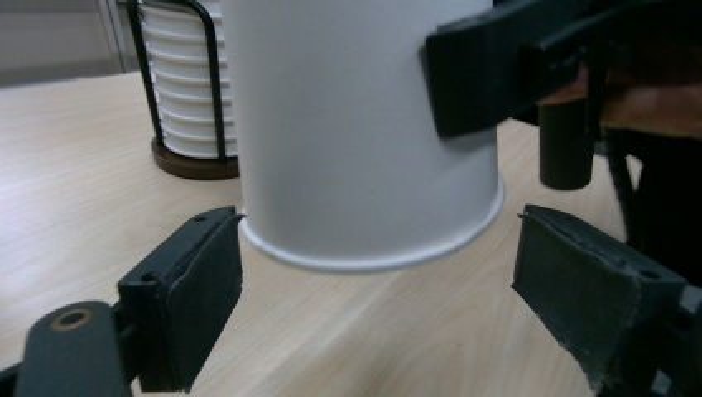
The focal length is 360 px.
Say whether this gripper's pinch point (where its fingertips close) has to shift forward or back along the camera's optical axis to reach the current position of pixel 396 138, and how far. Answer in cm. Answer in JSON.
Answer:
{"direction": "back", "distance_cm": 3.2}

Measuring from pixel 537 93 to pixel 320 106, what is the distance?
0.054 m

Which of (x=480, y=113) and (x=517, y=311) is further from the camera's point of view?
(x=517, y=311)

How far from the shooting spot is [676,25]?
0.084 meters

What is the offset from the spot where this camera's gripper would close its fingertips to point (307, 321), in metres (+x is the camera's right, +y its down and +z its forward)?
(-0.032, 0.057, 0.073)

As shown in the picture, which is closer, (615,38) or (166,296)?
(166,296)

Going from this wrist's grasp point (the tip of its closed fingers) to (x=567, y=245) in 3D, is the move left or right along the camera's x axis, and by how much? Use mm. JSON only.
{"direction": "right", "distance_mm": 36}

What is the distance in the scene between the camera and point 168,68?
0.836 feet

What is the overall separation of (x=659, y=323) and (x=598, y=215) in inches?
11.13

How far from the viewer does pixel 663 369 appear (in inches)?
2.39

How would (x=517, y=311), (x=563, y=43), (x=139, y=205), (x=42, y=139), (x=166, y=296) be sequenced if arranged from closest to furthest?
(x=166, y=296) → (x=563, y=43) → (x=517, y=311) → (x=139, y=205) → (x=42, y=139)

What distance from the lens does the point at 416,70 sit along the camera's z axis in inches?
3.06

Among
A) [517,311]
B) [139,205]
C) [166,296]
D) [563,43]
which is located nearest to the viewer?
[166,296]

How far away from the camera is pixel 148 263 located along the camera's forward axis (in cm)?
6.8

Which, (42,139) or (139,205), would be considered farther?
(42,139)

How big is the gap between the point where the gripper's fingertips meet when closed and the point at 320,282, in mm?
109

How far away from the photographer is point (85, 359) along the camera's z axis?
5.1 cm

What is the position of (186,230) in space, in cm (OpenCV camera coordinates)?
(-3.7, 0.7, 8.1)

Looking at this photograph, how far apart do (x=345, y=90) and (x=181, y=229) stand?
0.159 ft

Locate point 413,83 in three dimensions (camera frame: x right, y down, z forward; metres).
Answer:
(0.014, -0.025, 0.079)

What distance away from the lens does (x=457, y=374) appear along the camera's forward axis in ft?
0.558

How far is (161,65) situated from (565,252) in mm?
277

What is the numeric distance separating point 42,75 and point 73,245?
1.551 m

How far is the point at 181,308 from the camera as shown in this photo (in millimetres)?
67

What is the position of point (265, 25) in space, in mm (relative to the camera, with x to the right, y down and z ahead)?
(-18, -37, 77)

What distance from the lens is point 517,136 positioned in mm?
423

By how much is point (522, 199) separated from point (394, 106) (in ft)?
0.882
